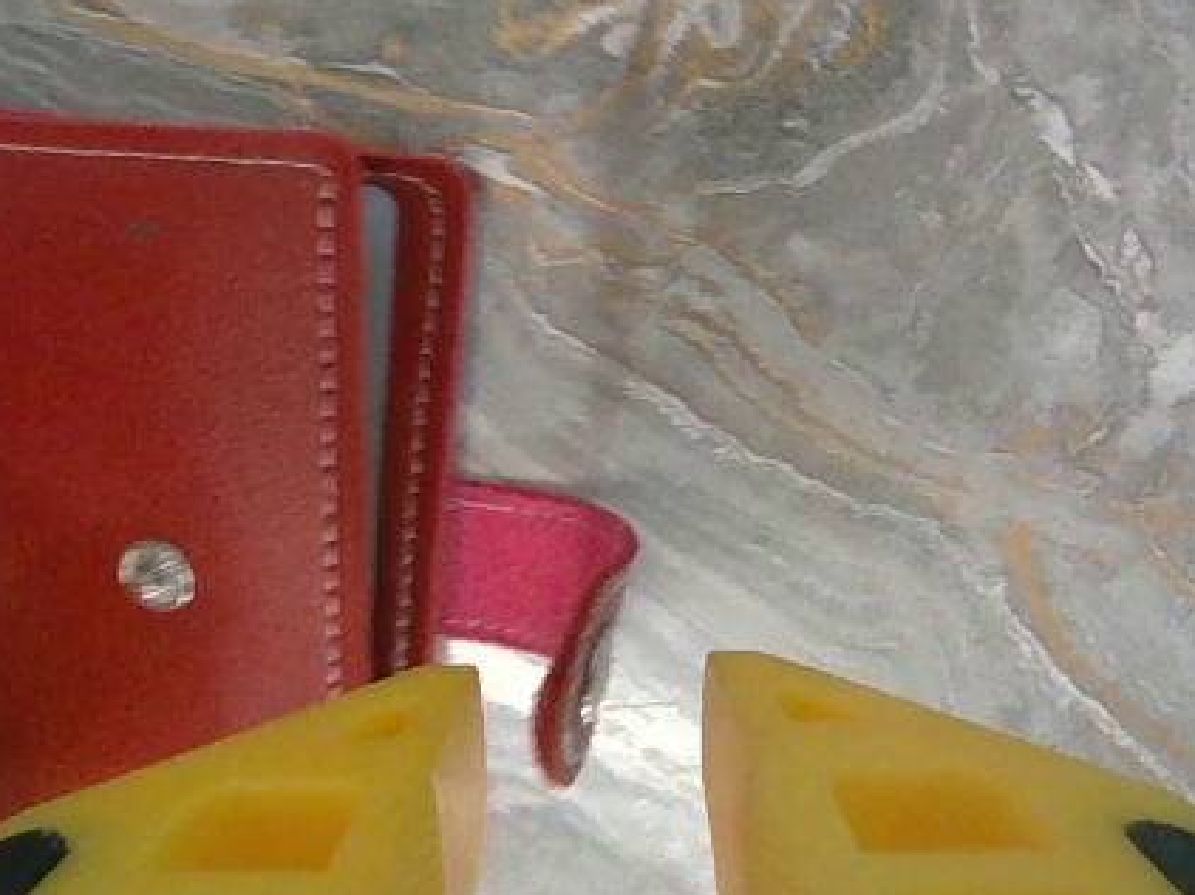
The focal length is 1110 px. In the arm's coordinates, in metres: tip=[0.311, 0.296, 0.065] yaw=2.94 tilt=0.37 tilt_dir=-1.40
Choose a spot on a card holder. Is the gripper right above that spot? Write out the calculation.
Card holder: pixel (140, 539)
Where the gripper would land: (643, 535)
Error right in the image: about -0.059 m
Error up in the image: about 0.003 m
Image right, in the arm's axes = (cos(yaw), sin(yaw)) = (cos(2.94), sin(2.94)) = (-0.980, 0.200)
Image up, in the arm's axes = (-sin(yaw), cos(yaw)) = (-0.200, -0.980)
Move = error right * image right + error up * image up = -0.059 * (-0.980, 0.200) + 0.003 * (-0.200, -0.980) = (0.057, -0.015) m
Goal = tip + move = (0.311, 0.296) + (0.057, -0.015) = (0.368, 0.281) m
Distance to move = sqrt(0.057^2 + (-0.015)^2) = 0.059 m
Lined up (within 0.02 m)? 0.059 >= 0.02, so no
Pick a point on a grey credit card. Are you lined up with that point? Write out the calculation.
Grey credit card: pixel (380, 208)
Where the gripper would land: (643, 535)
Error right in the image: about -0.031 m
Error up in the image: about 0.043 m
Image right, in the arm's axes = (cos(yaw), sin(yaw)) = (cos(2.94), sin(2.94)) = (-0.980, 0.200)
Image up, in the arm's axes = (-sin(yaw), cos(yaw)) = (-0.200, -0.980)
Move = error right * image right + error up * image up = -0.031 * (-0.980, 0.200) + 0.043 * (-0.200, -0.980) = (0.022, -0.048) m
Goal = tip + move = (0.311, 0.296) + (0.022, -0.048) = (0.333, 0.248) m
Distance to move = sqrt(0.022^2 + (-0.048)^2) = 0.053 m
Lined up (within 0.02 m)? 0.053 >= 0.02, so no
